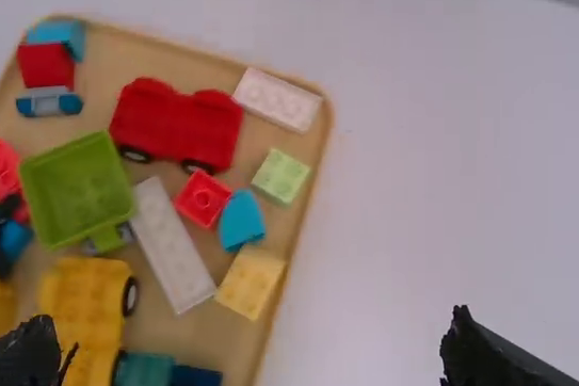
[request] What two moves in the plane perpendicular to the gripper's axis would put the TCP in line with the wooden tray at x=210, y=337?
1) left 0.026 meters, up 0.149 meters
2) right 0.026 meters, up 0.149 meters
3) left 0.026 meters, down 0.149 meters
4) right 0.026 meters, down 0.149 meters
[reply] 3)
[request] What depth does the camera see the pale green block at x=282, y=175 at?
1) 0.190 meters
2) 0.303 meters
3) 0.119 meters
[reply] 2)
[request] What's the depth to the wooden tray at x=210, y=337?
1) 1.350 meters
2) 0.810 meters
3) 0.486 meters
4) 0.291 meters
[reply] 4)
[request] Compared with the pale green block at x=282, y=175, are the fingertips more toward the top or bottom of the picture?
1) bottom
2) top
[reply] 1)
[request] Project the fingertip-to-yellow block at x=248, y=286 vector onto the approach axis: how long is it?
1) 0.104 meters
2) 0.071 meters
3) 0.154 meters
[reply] 3)
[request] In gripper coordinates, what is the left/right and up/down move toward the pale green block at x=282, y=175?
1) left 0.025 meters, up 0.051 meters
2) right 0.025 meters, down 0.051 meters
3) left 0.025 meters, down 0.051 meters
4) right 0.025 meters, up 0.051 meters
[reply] 2)
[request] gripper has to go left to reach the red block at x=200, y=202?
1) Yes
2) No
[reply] 1)
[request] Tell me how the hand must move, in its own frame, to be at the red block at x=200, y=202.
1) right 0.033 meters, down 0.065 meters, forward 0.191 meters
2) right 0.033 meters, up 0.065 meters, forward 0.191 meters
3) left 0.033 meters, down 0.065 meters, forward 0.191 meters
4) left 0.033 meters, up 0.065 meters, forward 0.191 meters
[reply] 3)
